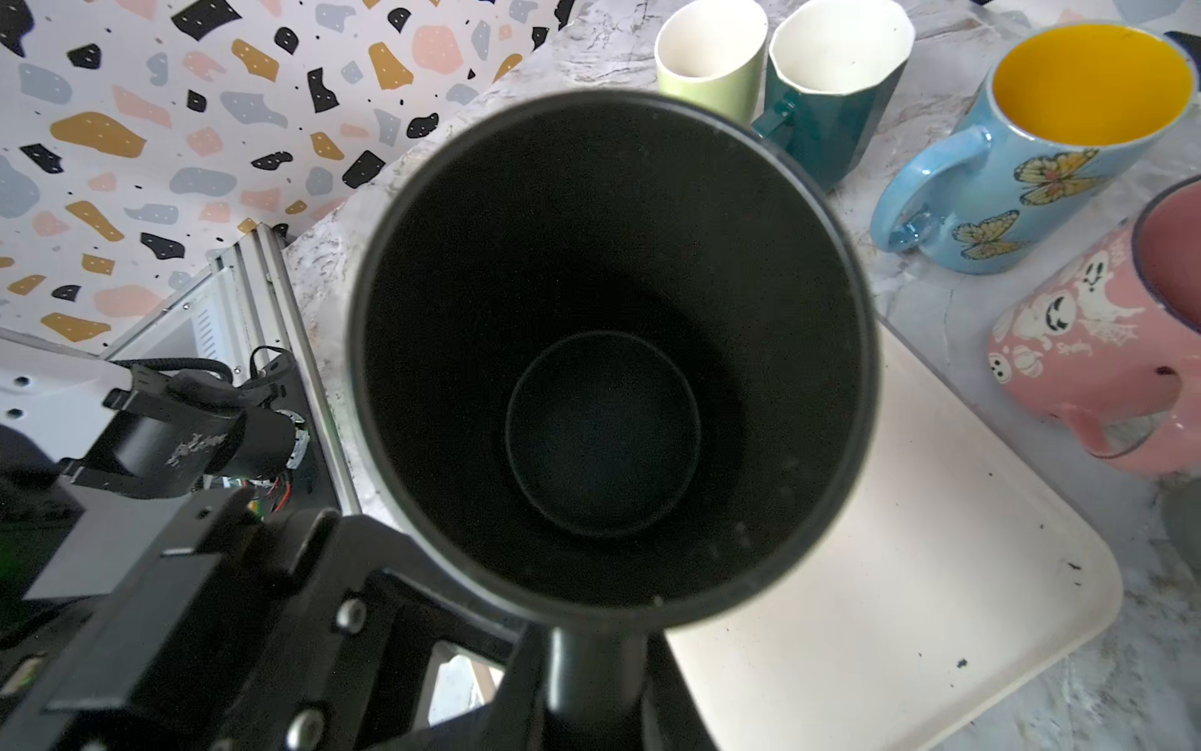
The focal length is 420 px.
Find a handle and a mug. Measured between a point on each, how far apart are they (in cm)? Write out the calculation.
Handle: pixel (915, 176), depth ≈ 25.1 cm
Mug: pixel (1086, 92), depth ≈ 24.5 cm
Difference across the image ≈ 10.3 cm
Depth difference = 25.1 - 24.5 = 0.6 cm
Distance = √(difference across the image² + depth difference²) = √(10.3² + 0.6²) = 10.3 cm
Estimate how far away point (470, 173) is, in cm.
7.7
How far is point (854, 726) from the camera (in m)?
0.249
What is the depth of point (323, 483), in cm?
39.6
